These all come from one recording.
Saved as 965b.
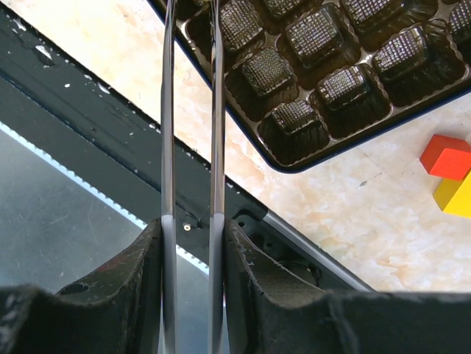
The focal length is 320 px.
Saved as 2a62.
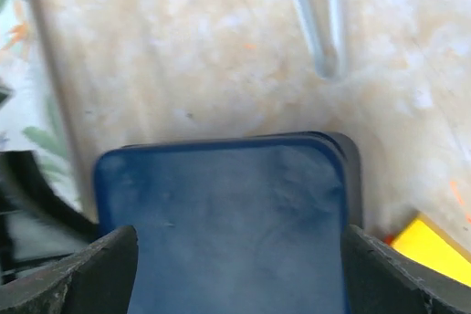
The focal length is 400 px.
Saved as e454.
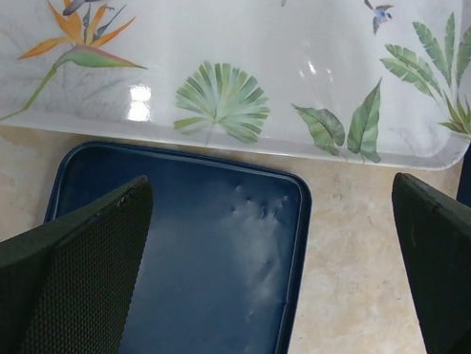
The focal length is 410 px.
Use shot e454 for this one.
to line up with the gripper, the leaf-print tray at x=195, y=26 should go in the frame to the right.
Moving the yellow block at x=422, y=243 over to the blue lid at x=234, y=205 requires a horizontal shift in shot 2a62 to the left.
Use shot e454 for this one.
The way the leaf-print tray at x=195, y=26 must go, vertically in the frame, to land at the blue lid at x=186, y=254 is down.
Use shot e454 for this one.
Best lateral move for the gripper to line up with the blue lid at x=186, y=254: left.
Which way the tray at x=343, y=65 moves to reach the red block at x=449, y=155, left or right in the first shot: right.
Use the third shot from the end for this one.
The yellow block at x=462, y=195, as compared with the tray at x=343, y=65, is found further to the right in the image.
